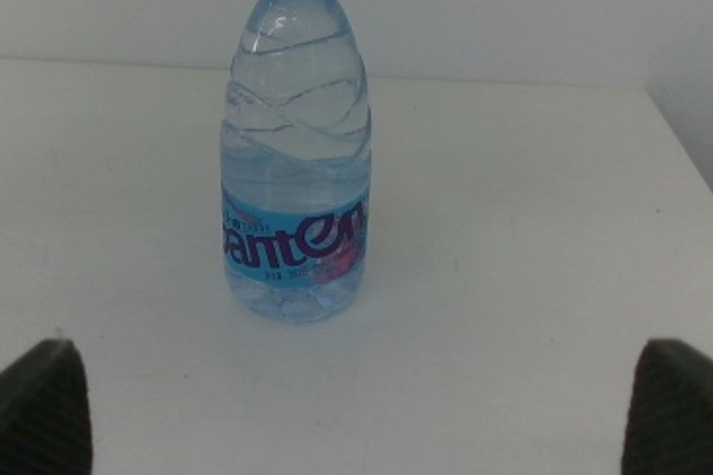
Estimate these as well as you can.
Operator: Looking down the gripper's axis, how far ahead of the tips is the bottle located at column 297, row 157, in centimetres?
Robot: Around 22.9 cm to go.
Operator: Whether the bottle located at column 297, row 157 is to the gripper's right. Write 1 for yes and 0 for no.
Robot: 0
